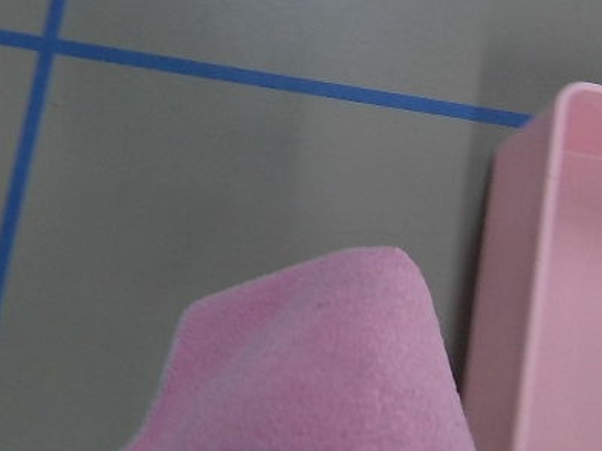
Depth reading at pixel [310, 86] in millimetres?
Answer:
Roughly 464mm
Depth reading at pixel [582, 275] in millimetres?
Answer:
Roughly 458mm
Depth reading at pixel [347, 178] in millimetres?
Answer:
Roughly 462mm
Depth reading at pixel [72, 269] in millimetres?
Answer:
Roughly 437mm
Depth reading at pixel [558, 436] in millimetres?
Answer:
Roughly 452mm
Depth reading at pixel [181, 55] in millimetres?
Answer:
Roughly 458mm
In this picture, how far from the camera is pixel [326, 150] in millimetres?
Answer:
Roughly 463mm
